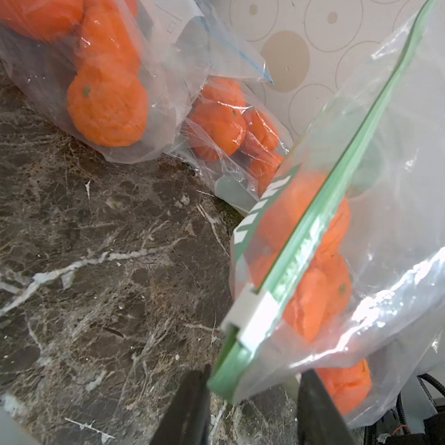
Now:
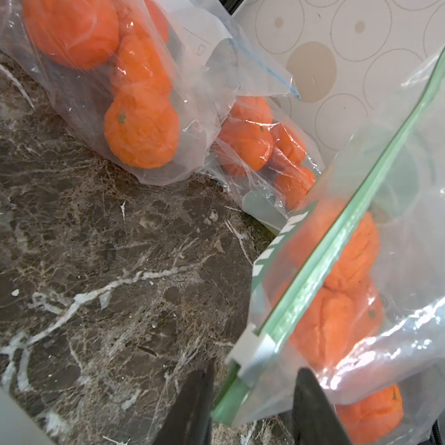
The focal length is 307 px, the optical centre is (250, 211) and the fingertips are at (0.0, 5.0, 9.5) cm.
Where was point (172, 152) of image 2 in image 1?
[140, 130]
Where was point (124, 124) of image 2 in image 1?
[88, 98]
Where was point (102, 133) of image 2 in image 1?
[65, 107]
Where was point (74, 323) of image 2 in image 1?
[33, 303]
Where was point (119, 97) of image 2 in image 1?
[83, 69]
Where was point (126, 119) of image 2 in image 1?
[91, 93]
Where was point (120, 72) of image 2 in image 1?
[84, 42]
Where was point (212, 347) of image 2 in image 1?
[182, 329]
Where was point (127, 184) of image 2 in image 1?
[93, 162]
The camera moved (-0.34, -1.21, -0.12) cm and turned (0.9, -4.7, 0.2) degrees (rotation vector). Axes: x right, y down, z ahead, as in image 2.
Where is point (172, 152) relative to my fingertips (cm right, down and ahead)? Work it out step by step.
In image 1: (140, 130)
Lens distortion: small, but non-square pixels can throw off triangulation
Depth: about 27.5 cm
Right of the camera: about -7.0 cm
Down from the camera: about -4.9 cm
From the fingertips = (right, down, depth) - fingertips = (-7.0, -4.9, 27.5) - (0.0, 5.0, 9.5) = (-7.0, -9.9, 18.0) cm
Between the fingers? no
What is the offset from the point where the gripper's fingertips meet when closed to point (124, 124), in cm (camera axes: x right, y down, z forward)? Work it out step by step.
In image 1: (88, 98)
Lens distortion: small, but non-square pixels can throw off triangulation
Depth: about 25.8 cm
Right of the camera: about -10.6 cm
Down from the camera: about -6.9 cm
From the fingertips = (right, down, depth) - fingertips = (-10.6, -6.9, 25.8) - (0.0, 5.0, 9.5) = (-10.6, -11.9, 16.3) cm
Between the fingers? no
